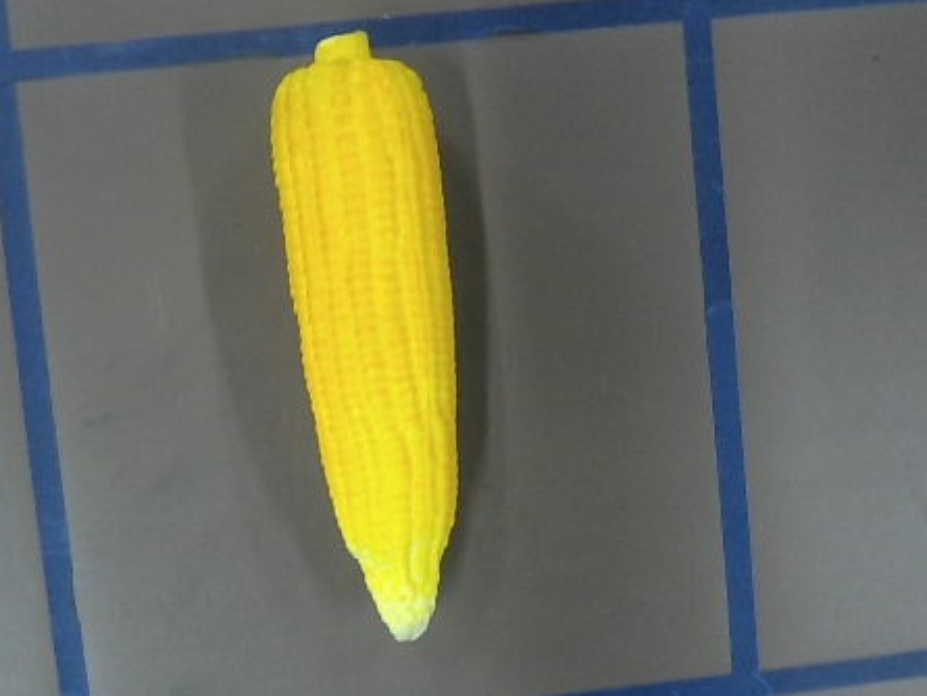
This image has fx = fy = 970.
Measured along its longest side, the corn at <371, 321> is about 0.191 metres.
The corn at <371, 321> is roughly 0.049 metres across.
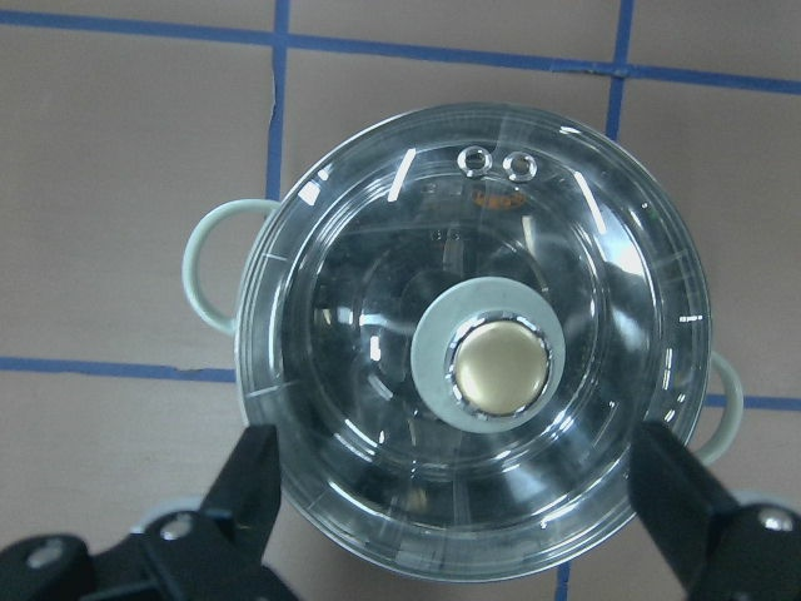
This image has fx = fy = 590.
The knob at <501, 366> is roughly 0.037 metres across.
